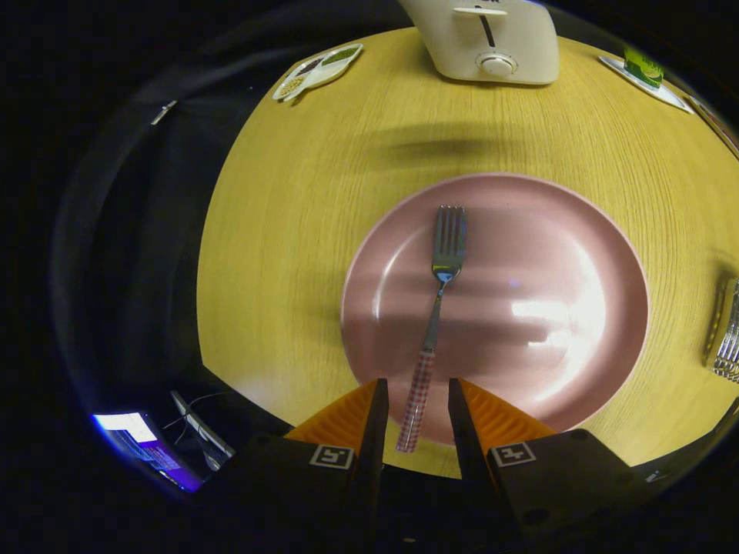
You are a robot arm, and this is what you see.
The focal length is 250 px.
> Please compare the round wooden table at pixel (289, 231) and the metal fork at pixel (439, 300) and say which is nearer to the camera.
The metal fork
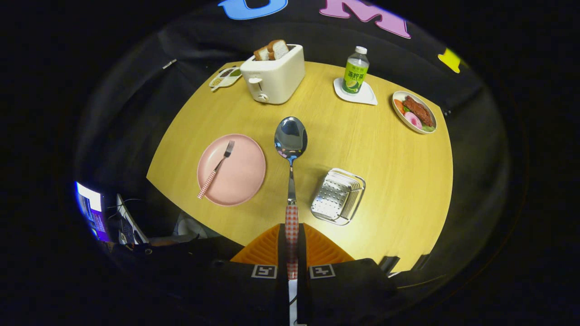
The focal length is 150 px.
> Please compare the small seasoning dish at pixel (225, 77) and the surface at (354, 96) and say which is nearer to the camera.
The surface at (354, 96)
